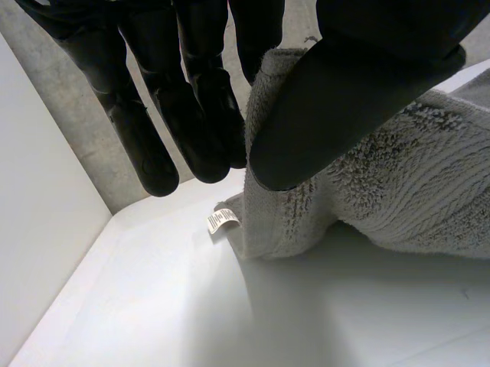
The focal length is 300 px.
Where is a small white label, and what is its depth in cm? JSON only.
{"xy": [223, 215], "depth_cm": 40.4}
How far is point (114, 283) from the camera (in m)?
0.378
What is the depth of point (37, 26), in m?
0.554
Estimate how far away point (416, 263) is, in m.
0.215
